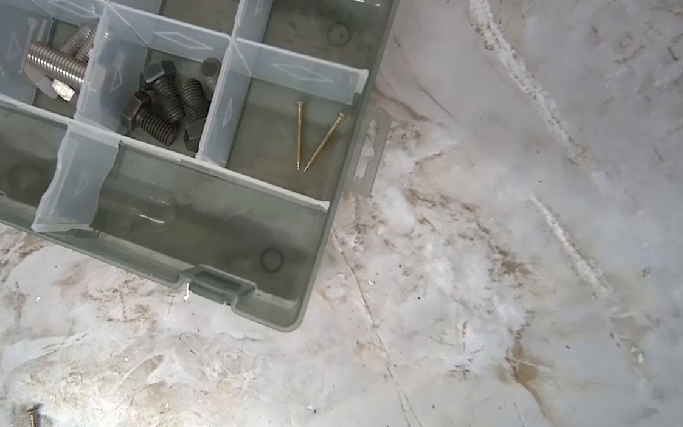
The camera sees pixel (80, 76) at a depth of 0.22m.
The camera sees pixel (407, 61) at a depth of 0.27m.
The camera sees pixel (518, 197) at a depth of 0.27m.
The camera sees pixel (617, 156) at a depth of 0.28m.
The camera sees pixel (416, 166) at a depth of 0.27m.
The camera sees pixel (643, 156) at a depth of 0.28m.
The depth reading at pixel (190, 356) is 0.25m.
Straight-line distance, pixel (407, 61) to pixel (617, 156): 0.13m.
